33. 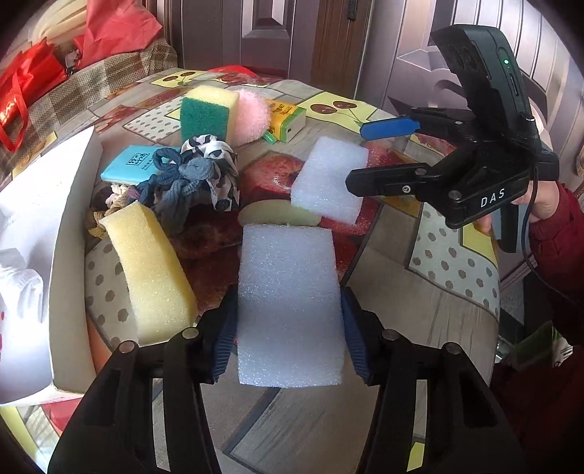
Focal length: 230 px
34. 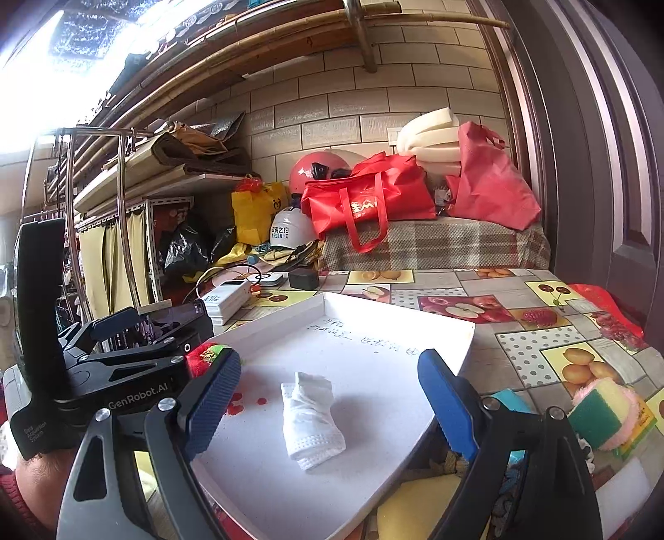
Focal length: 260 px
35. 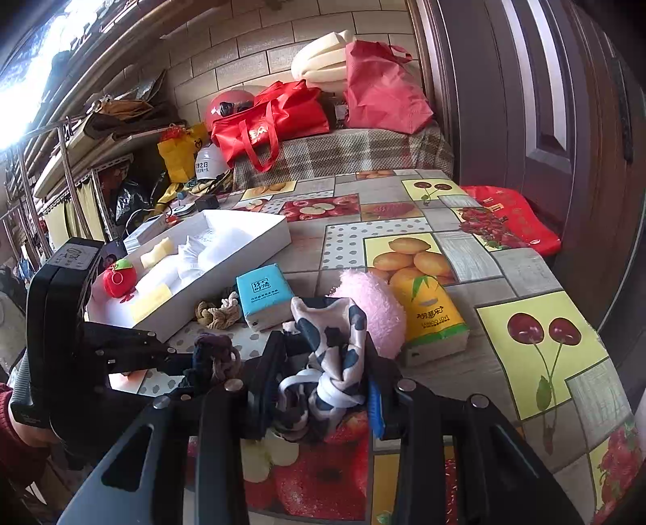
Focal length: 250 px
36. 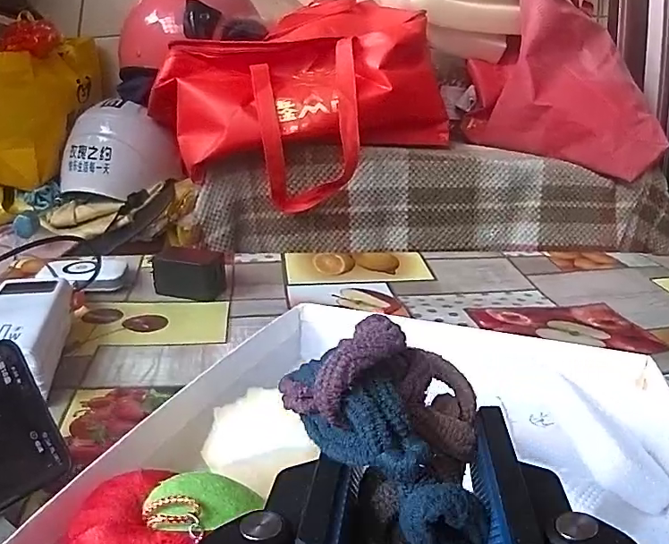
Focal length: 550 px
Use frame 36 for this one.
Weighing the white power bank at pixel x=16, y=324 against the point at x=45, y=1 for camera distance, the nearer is the white power bank at pixel x=16, y=324.
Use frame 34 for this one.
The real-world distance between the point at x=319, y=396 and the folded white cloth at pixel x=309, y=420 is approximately four centimetres.
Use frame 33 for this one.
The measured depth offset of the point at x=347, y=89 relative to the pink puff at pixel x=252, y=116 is twenty-five centimetres.
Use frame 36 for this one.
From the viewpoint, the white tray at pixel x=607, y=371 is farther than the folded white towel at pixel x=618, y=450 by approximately ten centimetres.
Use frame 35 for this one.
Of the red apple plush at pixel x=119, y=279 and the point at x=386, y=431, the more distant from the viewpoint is the red apple plush at pixel x=119, y=279.
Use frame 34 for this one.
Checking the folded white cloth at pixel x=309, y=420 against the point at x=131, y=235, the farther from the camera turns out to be the point at x=131, y=235.
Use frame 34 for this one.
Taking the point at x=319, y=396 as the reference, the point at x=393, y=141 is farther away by seventy-five centimetres.
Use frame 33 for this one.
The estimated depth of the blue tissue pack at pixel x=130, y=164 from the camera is fifteen centimetres.
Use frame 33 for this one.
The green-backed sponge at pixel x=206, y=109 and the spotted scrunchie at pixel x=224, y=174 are six centimetres apart.
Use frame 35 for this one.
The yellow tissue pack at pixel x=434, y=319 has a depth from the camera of seventeen centimetres.
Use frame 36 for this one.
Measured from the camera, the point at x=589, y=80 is seventy-three centimetres away.
